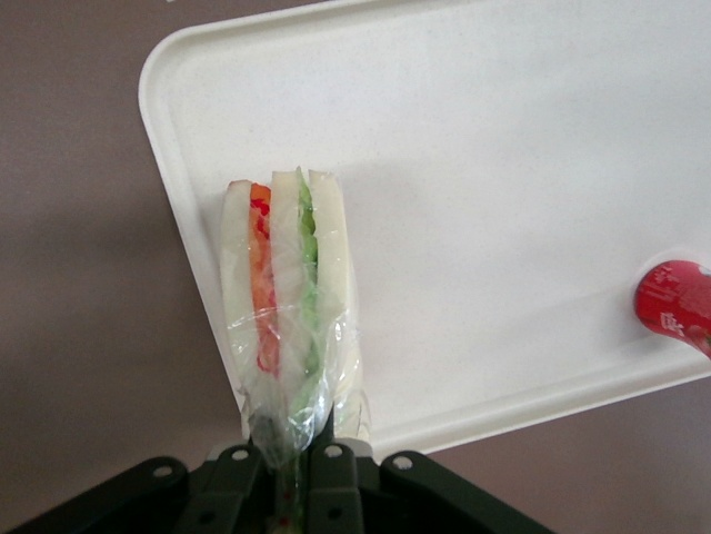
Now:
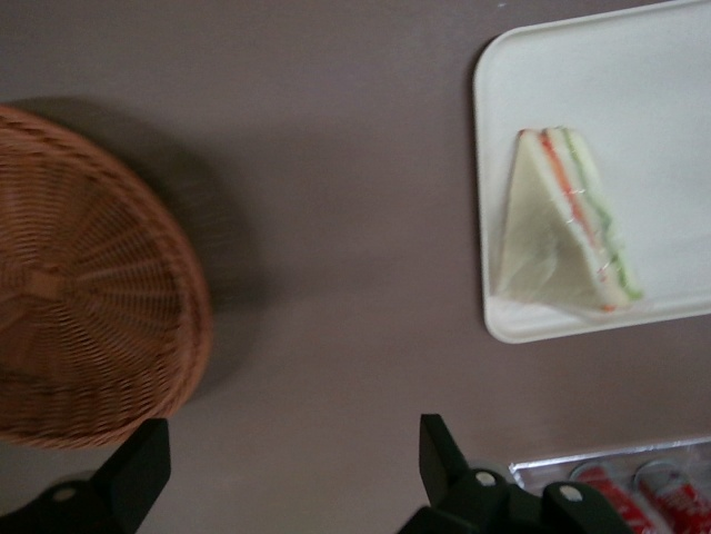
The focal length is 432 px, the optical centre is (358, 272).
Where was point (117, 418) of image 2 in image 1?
out of view
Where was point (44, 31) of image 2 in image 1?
out of view
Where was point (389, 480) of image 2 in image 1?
out of view
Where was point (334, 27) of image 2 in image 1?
out of view
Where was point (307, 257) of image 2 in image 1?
out of view
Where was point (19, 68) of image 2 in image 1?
out of view
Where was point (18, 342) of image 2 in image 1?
out of view
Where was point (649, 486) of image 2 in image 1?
out of view
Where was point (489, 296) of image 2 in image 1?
hidden
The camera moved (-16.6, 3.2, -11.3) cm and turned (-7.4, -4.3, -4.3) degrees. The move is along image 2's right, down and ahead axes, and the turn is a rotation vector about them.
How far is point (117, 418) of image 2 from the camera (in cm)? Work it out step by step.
Same point in image 1: out of view, so can't triangulate
Estimated depth ≈ 38.4 cm
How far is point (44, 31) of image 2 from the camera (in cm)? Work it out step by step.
Same point in image 1: out of view, so can't triangulate
Estimated depth ≈ 30.3 cm
